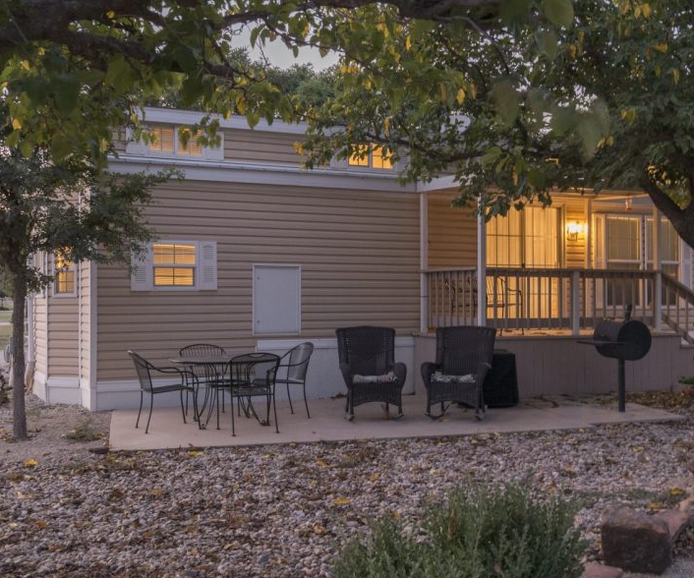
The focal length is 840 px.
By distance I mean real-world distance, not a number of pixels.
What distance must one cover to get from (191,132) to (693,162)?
256 inches

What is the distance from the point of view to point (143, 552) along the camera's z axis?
4917 mm

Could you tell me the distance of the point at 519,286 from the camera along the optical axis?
11.6 metres

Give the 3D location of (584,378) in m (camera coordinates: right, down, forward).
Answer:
(3.42, 1.30, 11.91)

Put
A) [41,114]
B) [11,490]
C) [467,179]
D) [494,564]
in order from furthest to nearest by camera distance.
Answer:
[467,179] > [11,490] > [41,114] > [494,564]

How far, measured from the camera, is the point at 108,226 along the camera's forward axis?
348 inches

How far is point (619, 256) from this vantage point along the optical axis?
576 inches

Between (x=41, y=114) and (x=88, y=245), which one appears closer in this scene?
(x=41, y=114)

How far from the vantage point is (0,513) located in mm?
5908

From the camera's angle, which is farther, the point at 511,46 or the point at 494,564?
the point at 511,46

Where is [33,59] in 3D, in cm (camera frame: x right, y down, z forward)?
(-128, -94, 347)

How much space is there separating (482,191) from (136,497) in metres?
5.71

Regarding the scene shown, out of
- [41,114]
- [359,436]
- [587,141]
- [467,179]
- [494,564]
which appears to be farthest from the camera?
[467,179]

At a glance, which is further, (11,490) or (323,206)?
(323,206)

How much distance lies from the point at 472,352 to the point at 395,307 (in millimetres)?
2648

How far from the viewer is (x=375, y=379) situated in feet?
32.0

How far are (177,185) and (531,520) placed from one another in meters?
8.63

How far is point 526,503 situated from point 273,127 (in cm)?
871

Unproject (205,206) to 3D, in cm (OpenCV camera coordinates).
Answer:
(-188, -110, 1123)

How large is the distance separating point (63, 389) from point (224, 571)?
25.7 feet

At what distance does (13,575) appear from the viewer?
180 inches

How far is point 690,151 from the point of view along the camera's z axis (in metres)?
9.51

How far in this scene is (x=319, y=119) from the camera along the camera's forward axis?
9.17 m
